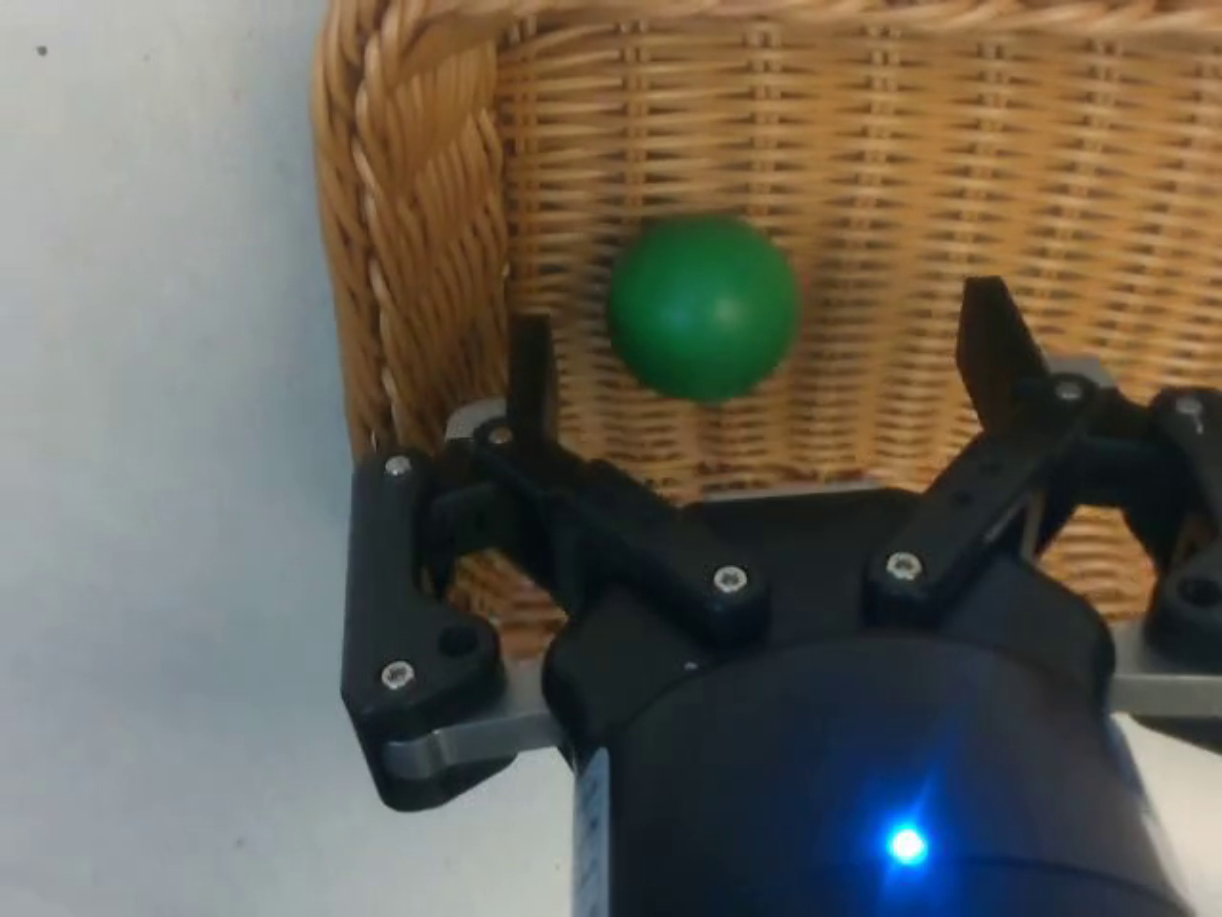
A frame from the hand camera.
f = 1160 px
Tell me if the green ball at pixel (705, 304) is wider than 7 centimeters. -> nope
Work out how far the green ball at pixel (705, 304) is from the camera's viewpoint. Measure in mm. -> It's 259 millimeters away.
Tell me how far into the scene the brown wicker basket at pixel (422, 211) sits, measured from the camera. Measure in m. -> About 0.241 meters.
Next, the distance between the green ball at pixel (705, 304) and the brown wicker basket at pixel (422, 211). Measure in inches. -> I'd say 2.5 inches.
